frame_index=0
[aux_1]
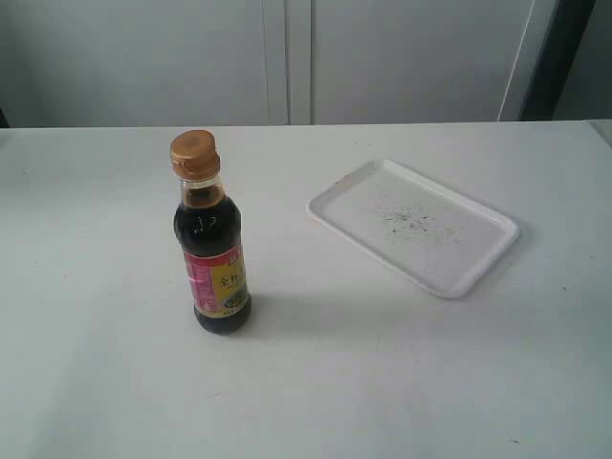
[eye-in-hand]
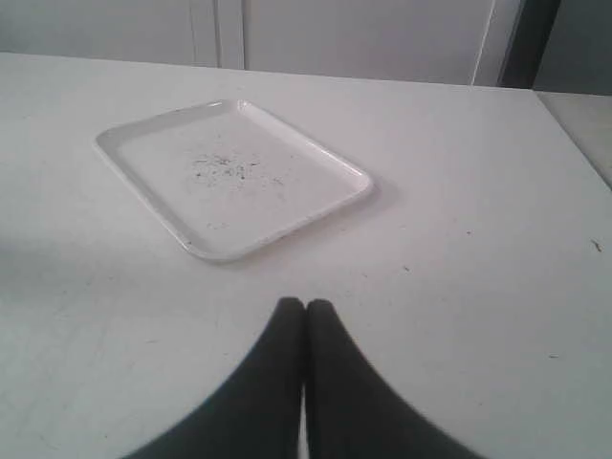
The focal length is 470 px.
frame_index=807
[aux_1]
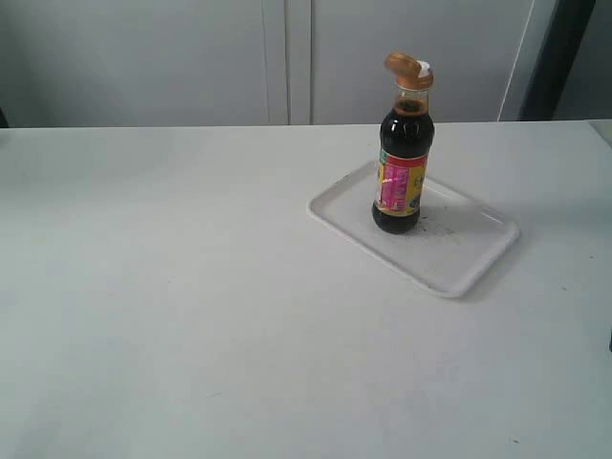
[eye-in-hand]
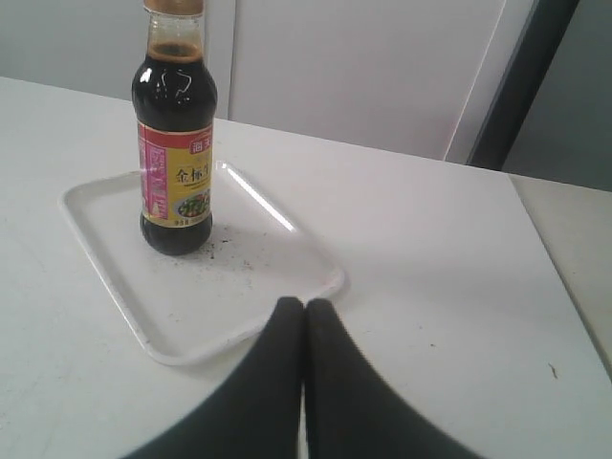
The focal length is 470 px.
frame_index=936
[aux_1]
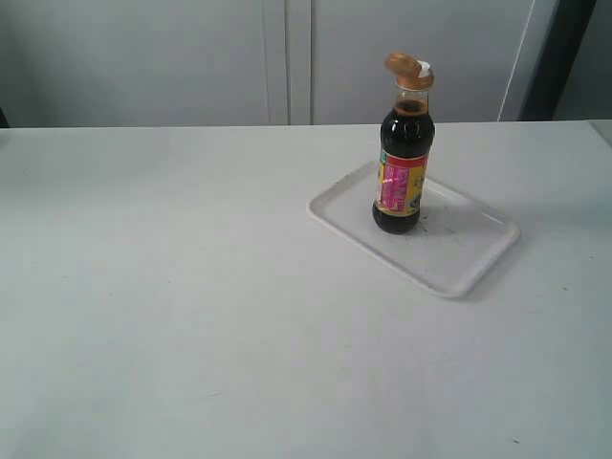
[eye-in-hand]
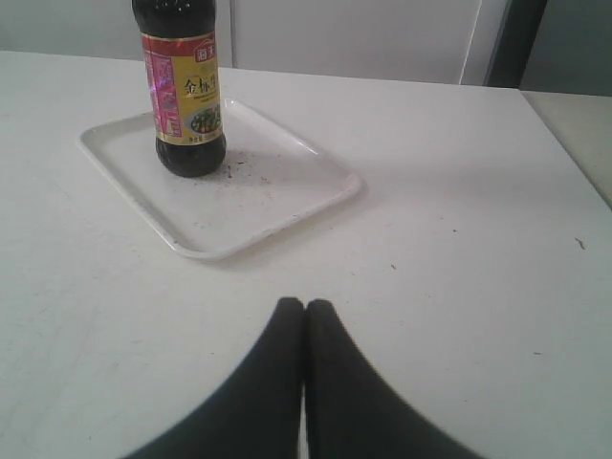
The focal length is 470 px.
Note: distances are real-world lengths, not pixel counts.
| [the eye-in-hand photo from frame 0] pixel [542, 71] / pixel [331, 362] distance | 109.7 cm |
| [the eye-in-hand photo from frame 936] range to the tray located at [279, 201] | 43.0 cm |
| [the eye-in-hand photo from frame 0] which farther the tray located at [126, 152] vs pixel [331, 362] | the tray located at [126, 152] |
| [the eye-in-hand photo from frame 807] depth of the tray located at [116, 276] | 41.4 cm |
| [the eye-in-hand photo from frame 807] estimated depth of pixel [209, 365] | 35.8 cm |
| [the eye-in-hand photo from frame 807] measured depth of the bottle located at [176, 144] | 37.1 cm |
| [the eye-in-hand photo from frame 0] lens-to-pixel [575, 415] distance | 27.3 cm |
